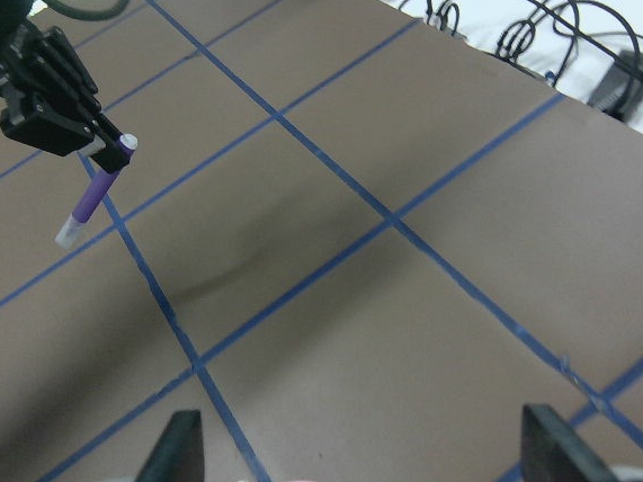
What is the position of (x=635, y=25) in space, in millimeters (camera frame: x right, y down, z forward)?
(413, -284, 681)

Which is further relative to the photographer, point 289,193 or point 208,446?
point 289,193

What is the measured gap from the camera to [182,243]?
594 mm

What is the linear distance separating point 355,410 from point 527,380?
0.456 feet

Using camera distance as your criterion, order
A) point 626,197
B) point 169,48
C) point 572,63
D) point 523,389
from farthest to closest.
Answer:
1. point 169,48
2. point 572,63
3. point 626,197
4. point 523,389

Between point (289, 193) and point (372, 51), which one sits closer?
point (289, 193)

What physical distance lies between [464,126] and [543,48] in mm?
223

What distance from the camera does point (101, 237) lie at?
0.637m

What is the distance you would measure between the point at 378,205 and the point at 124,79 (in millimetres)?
513

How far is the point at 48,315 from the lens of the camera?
588 mm

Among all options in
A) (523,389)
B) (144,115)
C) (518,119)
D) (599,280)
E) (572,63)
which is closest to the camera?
(523,389)

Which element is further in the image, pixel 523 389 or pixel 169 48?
pixel 169 48

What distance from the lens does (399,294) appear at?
0.485 meters

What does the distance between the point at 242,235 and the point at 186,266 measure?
70 millimetres

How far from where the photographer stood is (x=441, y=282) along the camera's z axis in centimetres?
48.0

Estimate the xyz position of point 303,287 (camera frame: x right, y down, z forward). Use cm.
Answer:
(-1.8, 4.6, 51.7)

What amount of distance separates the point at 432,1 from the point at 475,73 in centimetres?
28.4

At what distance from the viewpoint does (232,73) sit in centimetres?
75.3

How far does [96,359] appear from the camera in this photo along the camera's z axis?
536mm

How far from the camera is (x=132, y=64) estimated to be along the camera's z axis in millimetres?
843

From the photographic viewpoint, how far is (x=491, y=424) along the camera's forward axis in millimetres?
402

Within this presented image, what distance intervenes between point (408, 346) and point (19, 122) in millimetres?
351

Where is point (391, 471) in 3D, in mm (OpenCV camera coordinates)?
(53, 176, 403)
